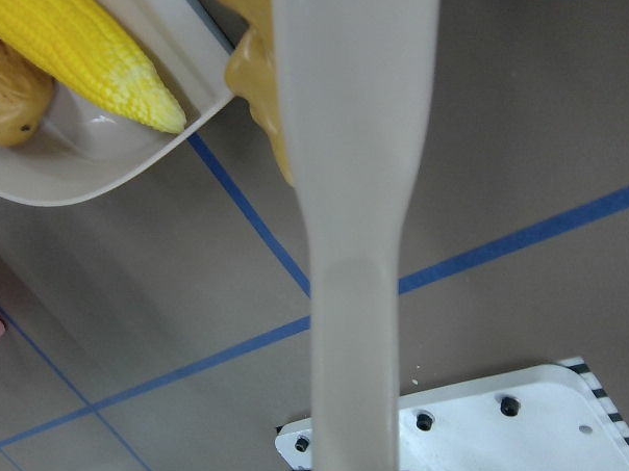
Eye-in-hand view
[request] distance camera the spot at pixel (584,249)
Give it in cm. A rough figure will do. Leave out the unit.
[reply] 24
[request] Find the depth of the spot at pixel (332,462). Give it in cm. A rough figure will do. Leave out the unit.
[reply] 12
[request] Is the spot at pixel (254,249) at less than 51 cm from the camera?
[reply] yes
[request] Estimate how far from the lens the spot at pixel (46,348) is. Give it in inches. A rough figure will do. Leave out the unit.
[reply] 21
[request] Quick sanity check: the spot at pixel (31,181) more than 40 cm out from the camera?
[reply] no
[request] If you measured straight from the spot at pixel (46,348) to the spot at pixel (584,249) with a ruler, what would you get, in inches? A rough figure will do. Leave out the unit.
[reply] 21
